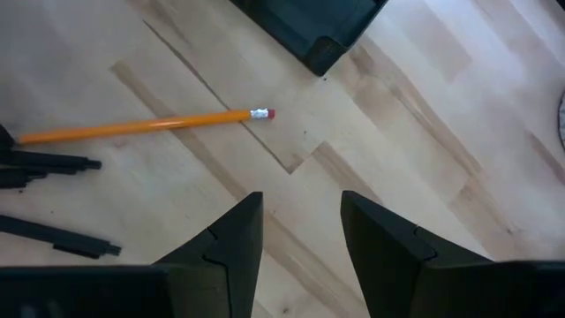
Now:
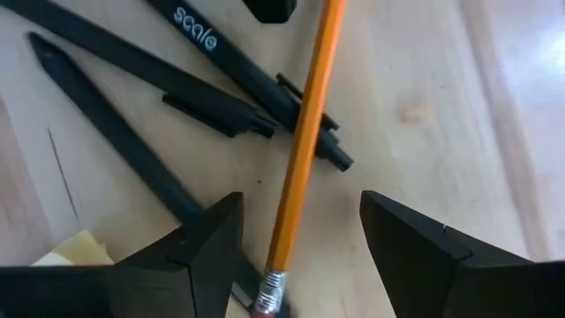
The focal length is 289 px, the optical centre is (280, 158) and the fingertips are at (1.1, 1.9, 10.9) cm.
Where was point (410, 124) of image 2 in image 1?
[123, 148]
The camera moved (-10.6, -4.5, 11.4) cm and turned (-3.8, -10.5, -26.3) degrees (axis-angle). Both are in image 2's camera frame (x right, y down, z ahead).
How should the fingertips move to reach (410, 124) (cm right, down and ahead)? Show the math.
In image 1: (123, 148)
Lens distortion: small
Corrected for the turn = (123, 148) rotated by (3.8, 10.5, 26.3) degrees = (206, 78)
Shift in x = 206 - 410 = -204 px
Pixels from centre = 206 - 280 = -74 px
Depth = (focal length × move right - pixels from centre × move ahead) / shift = (289 × (-10.6) - (-74) × 11.4) / (-204) = (-3063.4 - (-843.6)) / (-204) = -2219.8 / (-204) = 10.9 cm
Right of the camera = (x - centre x) × depth / focal length = (410 - 280) × 10.9 / 289 = 4.9 cm
Down from the camera = (y - centre y) × depth / focal length = (124 - 158) × 10.9 / 289 = -1.3 cm
From the fingertips = (right, down, depth) - fingertips = (4.9, -1.3, 10.9) - (1.1, 1.9, 10.9) = (3.8, -3.2, 0.0) cm
Would the fingertips close on that exact spot? no
